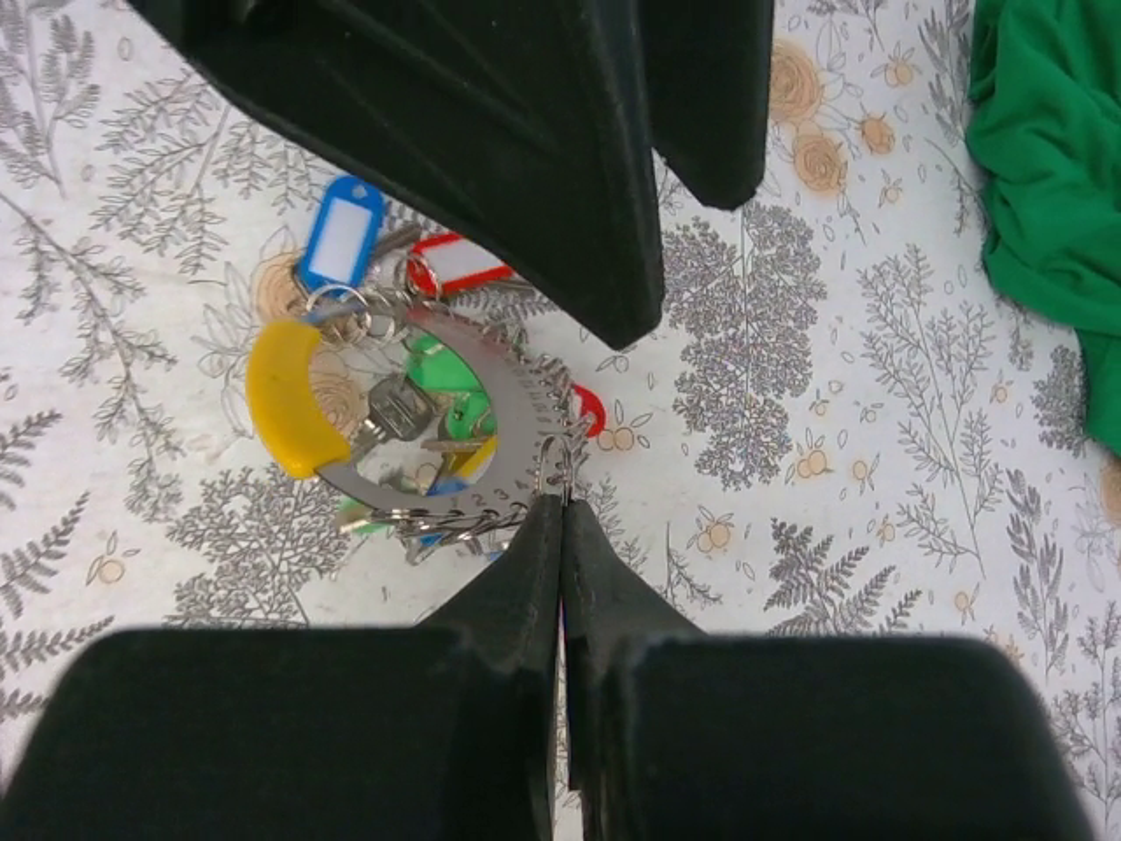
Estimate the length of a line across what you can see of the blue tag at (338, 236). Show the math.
Actual size: about 2.1 cm
Opposite edges: (314, 227), (371, 249)
Apparent size = sqrt((371 - 314)^2 + (249 - 227)^2) = 61 px
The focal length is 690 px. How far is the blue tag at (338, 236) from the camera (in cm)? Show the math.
Depth = focal length * actual size / apparent size = 690 * 2.1 / 61 = 23.8 cm
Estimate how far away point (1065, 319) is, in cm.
34.0
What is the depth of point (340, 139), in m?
0.100
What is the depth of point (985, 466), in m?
0.342
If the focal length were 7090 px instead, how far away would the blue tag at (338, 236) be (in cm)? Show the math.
Depth = focal length * actual size / apparent size = 7090 * 2.1 / 61 = 244.1 cm
